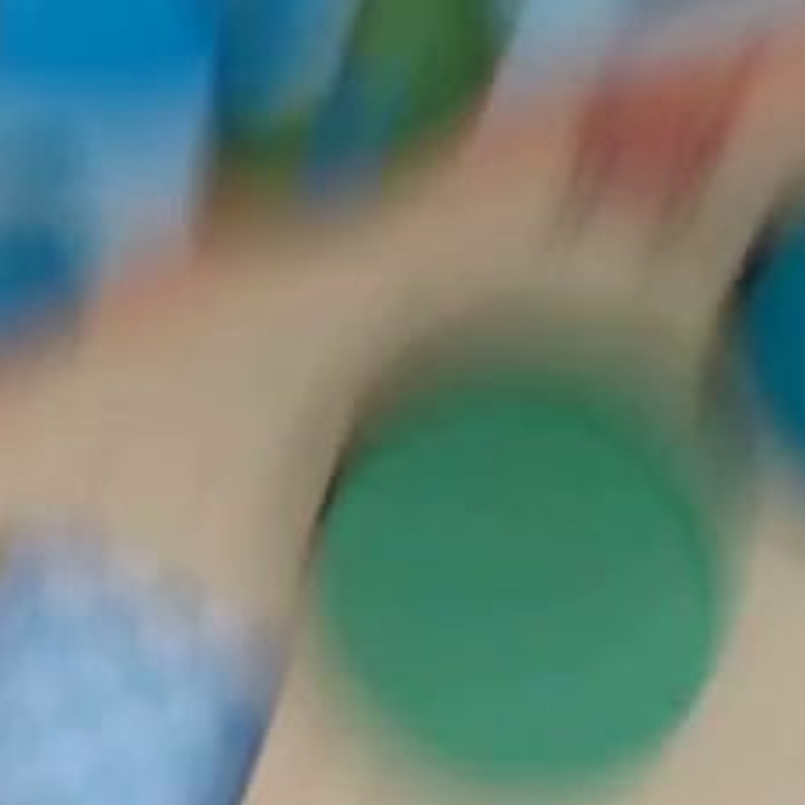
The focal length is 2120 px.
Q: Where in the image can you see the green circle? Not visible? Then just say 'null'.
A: column 516, row 575
